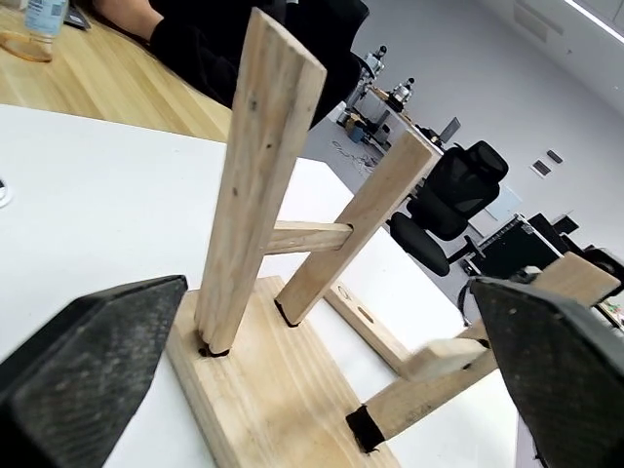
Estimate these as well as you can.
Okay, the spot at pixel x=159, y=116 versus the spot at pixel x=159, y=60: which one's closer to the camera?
The spot at pixel x=159, y=116 is in front.

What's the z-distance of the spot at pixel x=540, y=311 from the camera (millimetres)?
It's about 65 millimeters away.

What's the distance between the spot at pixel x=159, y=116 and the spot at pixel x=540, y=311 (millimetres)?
Roughly 595 millimeters.

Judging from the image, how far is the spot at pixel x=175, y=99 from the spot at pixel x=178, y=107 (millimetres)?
Estimated: 25 millimeters.

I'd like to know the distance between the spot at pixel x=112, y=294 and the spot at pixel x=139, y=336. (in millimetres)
About 14 millimeters apart.

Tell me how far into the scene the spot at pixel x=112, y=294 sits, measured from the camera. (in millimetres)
I'd estimate 62 millimeters.

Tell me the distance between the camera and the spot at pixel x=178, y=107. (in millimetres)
Its depth is about 563 millimeters.

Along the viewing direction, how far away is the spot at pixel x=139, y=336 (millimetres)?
Estimated at 70 millimeters.

